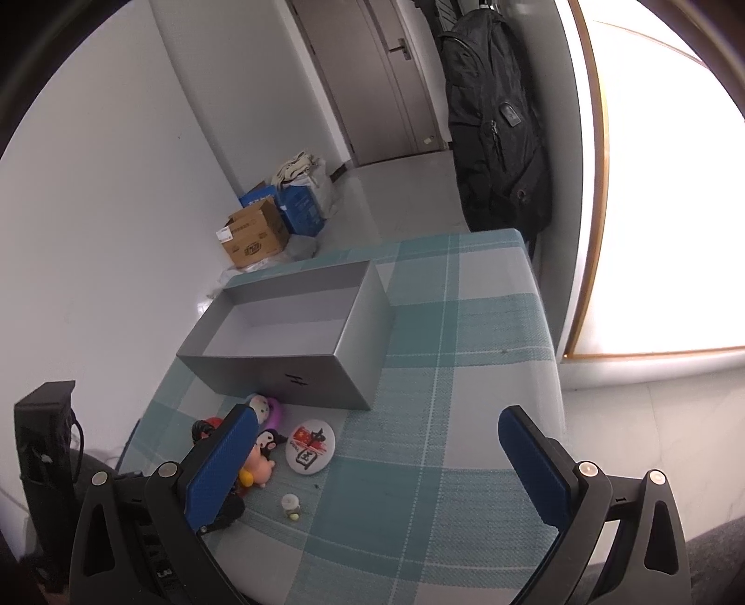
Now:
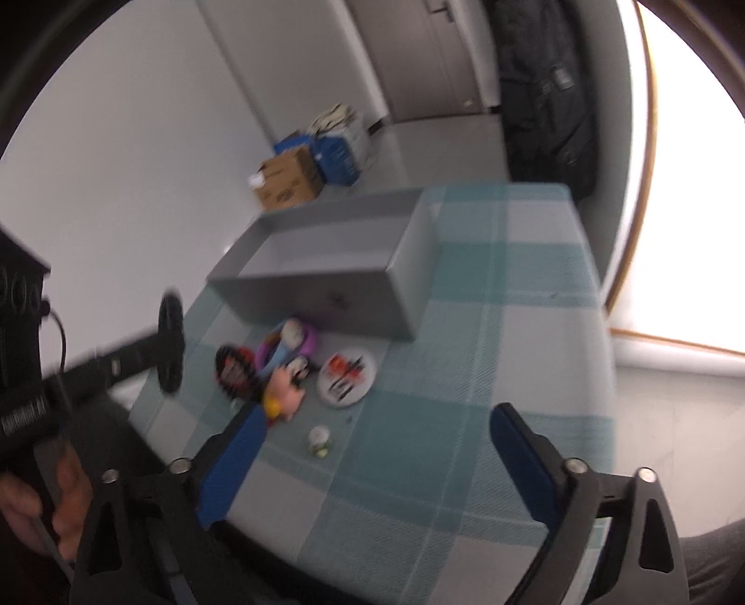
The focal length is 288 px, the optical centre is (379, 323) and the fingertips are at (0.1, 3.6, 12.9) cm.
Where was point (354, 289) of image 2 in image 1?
[308, 370]
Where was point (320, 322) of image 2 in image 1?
[283, 397]
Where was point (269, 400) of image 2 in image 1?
[243, 471]
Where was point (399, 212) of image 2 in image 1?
[349, 284]
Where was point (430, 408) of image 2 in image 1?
[387, 473]
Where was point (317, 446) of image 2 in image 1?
[290, 511]
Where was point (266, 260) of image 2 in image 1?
[231, 332]
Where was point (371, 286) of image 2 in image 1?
[322, 368]
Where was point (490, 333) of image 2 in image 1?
[441, 397]
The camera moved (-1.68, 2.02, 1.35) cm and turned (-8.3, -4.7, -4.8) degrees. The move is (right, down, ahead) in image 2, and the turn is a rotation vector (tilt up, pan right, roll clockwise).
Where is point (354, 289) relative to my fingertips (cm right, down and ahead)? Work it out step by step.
Same point in image 1: (308, 370)
Lens distortion: small
Without the rotation = (308, 370) rotated by (8.3, 4.7, 4.8) degrees = (331, 323)
Disparity in y = 323 - 289 = 34 px
Pixels from centre = 323 - 323 = 0 px
Depth = (focal length * move down - pixels from centre * move ahead) / disparity = (288 * 2.02 - 0 * 1.35) / 34 = (581.76 - 0) / 34 = 581.76 / 34 = 17.1 cm
Right of the camera = (x - centre x) * depth / focal length = (354 - 379) * 17.1 / 288 = -1.5 cm
Down from the camera = (y - centre y) * depth / focal length = (289 - 323) * 17.1 / 288 = -2.0 cm
Offset = (right, down, depth) - fingertips = (-1.5, -2.0, 17.1) - (0.1, 3.6, 12.9) = (-1.6, -5.6, 4.2) cm
If I closed now, would that point be between the fingertips? no
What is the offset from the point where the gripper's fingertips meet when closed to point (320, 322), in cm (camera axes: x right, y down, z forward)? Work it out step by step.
Same point in image 1: (283, 397)
Lens distortion: too large to triangulate
Depth: about 20.8 cm
Right of the camera = (x - centre x) * depth / focal length = (320 - 379) * 20.8 / 288 = -4.3 cm
Down from the camera = (y - centre y) * depth / focal length = (322 - 323) * 20.8 / 288 = -0.1 cm
Offset = (right, down, depth) - fingertips = (-4.3, -0.1, 20.8) - (0.1, 3.6, 12.9) = (-4.4, -3.7, 7.9) cm
If I closed now, would that point be between the fingertips? no
